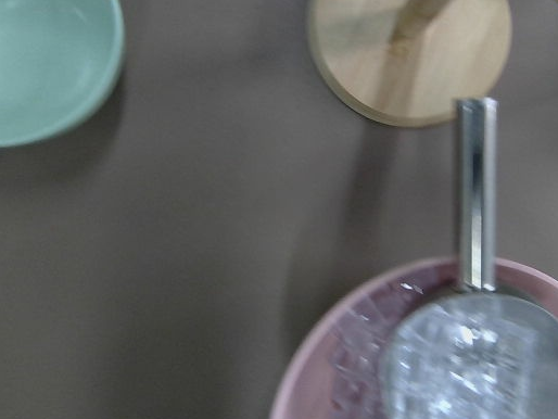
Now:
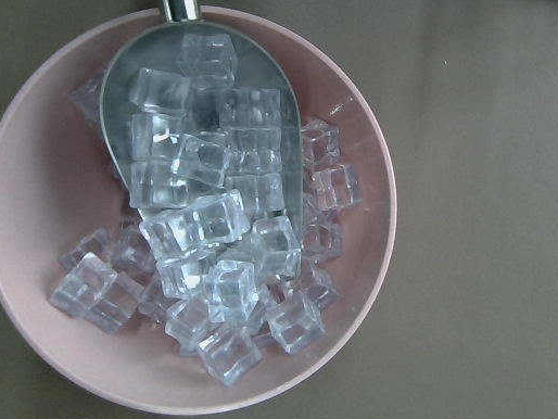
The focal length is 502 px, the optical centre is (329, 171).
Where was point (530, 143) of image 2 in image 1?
out of view
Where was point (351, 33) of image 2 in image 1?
[546, 226]
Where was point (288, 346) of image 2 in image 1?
out of view
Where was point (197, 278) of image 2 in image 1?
out of view
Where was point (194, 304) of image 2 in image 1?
out of view
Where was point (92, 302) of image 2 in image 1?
out of view
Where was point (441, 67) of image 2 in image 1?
out of view
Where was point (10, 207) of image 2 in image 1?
out of view
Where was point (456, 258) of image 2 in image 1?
out of view
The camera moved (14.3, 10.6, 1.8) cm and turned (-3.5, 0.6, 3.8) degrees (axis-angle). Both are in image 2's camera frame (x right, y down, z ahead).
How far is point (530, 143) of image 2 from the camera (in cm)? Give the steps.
Match in image 1: out of view, so can't triangulate
Estimated depth ≈ 37.0 cm
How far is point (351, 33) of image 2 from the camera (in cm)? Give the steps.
Match in image 1: (546, 226)
Lens distortion: small
With the camera's turn undone = (546, 226) rotated by (3.5, -0.6, -3.8) degrees = (541, 181)
Parallax in x = 541 − 351 = 190 px
Pixels from centre = 541 − 329 = 212 px
Depth = (focal length × move right − pixels from centre × move ahead) / parallax = (502 × 14.3 − 212 × 1.8) / 190 = (7178.6 − 381.6) / 190 = 6797 / 190 = 35.8 cm
